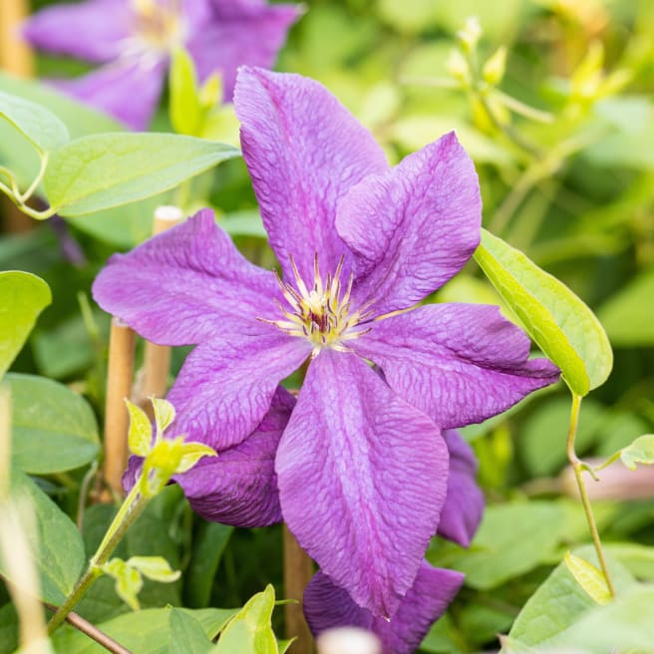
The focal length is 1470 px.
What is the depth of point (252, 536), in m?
0.49
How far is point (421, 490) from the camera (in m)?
0.38
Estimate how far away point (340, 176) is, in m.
0.42
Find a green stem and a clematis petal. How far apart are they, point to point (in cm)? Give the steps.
Green stem: at (583, 489), depth ≈ 40.6 cm
Clematis petal: at (360, 480), depth ≈ 38.3 cm
Gap in the image plane ≈ 6.3 cm
Depth gap = 40.6 - 38.3 = 2.3 cm
Straight-line distance = √(gap in the image plane² + depth gap²) = √(6.3² + 2.3²) = 6.7 cm
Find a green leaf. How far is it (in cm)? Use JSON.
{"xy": [125, 167], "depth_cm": 41.2}
